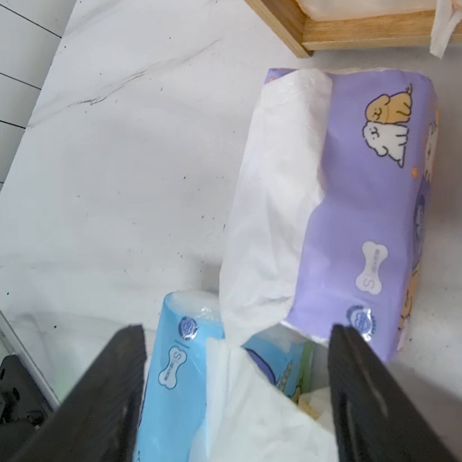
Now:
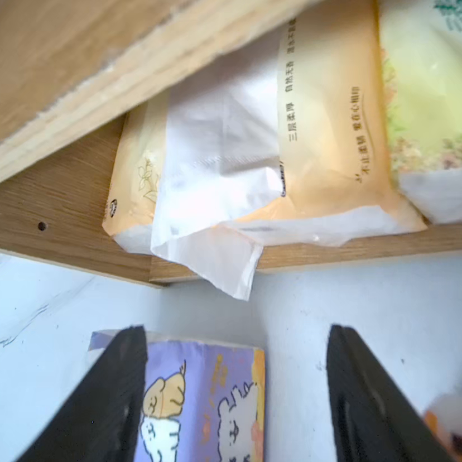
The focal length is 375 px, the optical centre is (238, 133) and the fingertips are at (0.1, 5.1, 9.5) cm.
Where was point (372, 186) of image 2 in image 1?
out of view
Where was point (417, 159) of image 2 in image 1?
out of view
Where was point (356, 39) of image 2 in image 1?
out of view
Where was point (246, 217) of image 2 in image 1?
out of view
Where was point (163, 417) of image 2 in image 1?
[390, 122]
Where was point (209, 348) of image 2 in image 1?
[428, 80]
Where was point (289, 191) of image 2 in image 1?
out of view
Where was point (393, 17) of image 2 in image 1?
out of view
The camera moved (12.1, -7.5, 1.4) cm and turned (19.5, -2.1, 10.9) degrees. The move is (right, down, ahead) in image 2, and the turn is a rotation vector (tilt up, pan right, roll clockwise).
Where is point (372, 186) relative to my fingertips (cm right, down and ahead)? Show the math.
In image 1: out of view, so can't triangulate
Depth ≈ 13.4 cm
Right of the camera = (x − centre x) × depth / focal length = (372 − 238) × 13.4 / 375 = 4.8 cm
Down from the camera = (y − centre y) × depth / focal length = (186 − 133) × 13.4 / 375 = 1.9 cm
From the fingertips = (right, down, depth) − fingertips = (4.8, 1.9, 13.4) − (0.1, 5.1, 9.5) = (4.7, -3.2, 3.9) cm
Between the fingers? no
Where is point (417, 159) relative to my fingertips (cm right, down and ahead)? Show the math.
In image 1: out of view, so can't triangulate
Depth ≈ 12.7 cm
Right of the camera = (x − centre x) × depth / focal length = (417 − 238) × 12.7 / 375 = 6.1 cm
Down from the camera = (y − centre y) × depth / focal length = (159 − 133) × 12.7 / 375 = 0.9 cm
From the fingertips = (right, down, depth) − fingertips = (6.1, 0.9, 12.7) − (0.1, 5.1, 9.5) = (6.0, -4.2, 3.2) cm
Between the fingers? no
